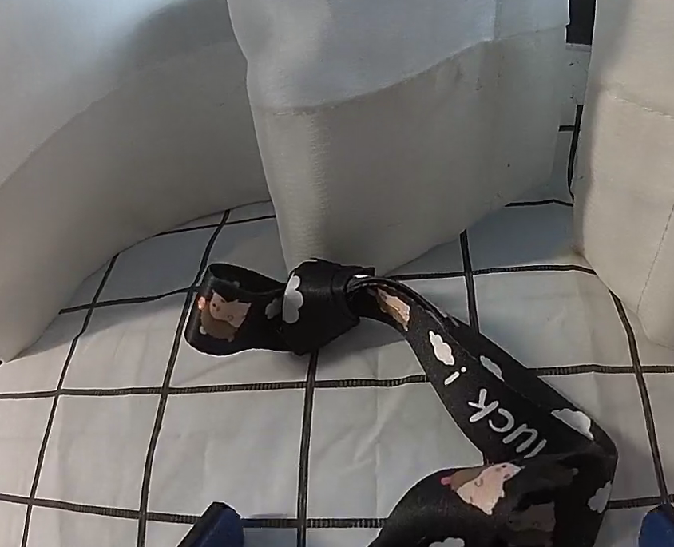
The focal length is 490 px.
Prompt: Tell me the distance from the viewpoint to the grid-patterned tabletop at <42, 476>. I need it in cm. Roughly is fine.
Response: 13

Prompt: Please report how much more distance separates the camera from the point at <549, 242> than from the black printed strap at <481, 476>. I need it in cm. Roughly is fine.
Response: 7

Prompt: So how far away from us is the point at <275, 196> in this picture? I need it in cm. Roughly is fine.
Response: 13

Prompt: Out of the point at <610, 505> and the point at <248, 165>, which is closer in?
Response: point at <610, 505>

Prompt: How far away from the viewer does the point at <664, 465> sit? I need it in cm. Roughly is fine.
Response: 10

Prompt: If I'm looking through this camera, how far away is the point at <284, 440>? I need it in cm. Roughly is fine.
Response: 12

Prompt: How far away does the point at <243, 476> sit from the point where this was shot? I need it in cm. Roughly is fine.
Response: 12

